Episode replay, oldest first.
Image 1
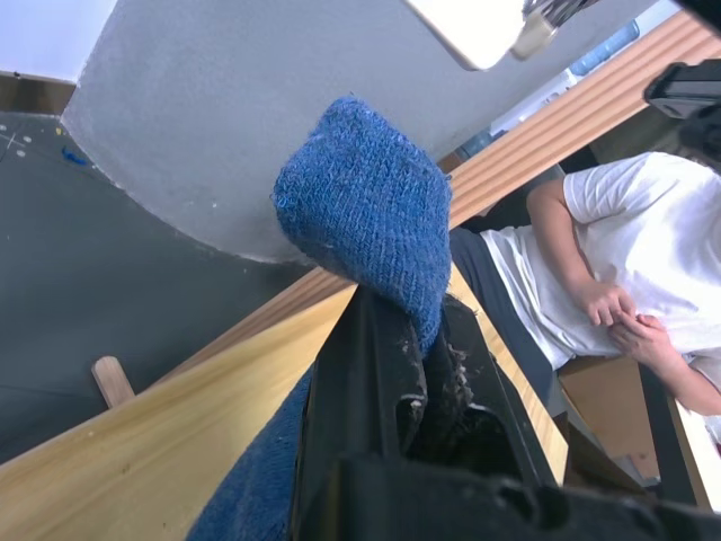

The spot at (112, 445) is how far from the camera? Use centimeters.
18.7 centimeters
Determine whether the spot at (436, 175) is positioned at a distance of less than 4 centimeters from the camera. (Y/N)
N
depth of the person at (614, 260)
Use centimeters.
82.7 centimeters
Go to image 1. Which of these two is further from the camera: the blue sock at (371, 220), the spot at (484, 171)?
The spot at (484, 171)
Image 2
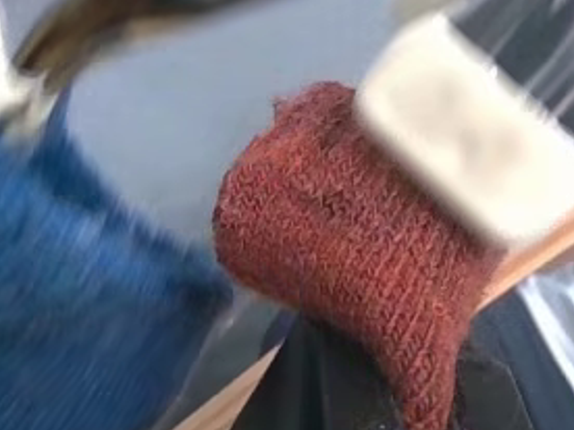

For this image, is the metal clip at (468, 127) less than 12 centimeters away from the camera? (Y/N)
Y
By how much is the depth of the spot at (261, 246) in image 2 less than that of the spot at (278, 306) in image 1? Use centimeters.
44.6 centimeters
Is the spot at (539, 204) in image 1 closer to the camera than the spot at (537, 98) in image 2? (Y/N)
N
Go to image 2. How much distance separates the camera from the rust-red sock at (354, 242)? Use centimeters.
7.0 centimeters
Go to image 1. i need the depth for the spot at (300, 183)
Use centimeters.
7.7 centimeters
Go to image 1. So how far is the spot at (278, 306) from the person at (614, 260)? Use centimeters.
65.4 centimeters
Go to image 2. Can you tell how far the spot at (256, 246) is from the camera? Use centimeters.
7.2 centimeters
